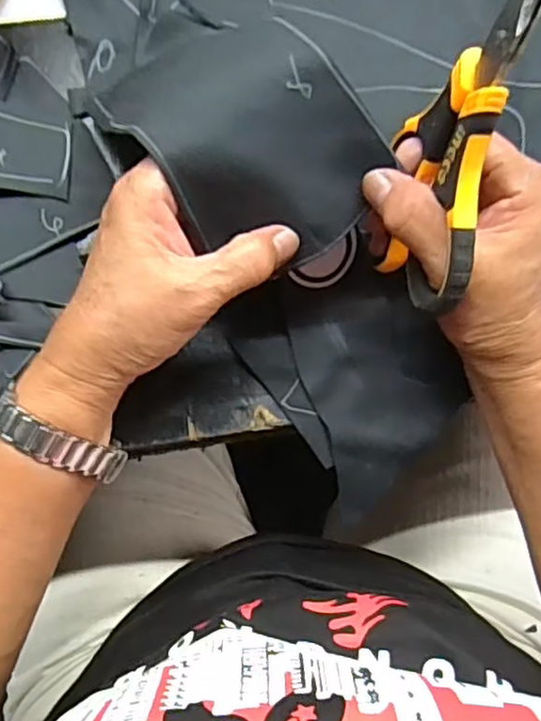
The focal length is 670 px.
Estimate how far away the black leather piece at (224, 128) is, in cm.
28.9
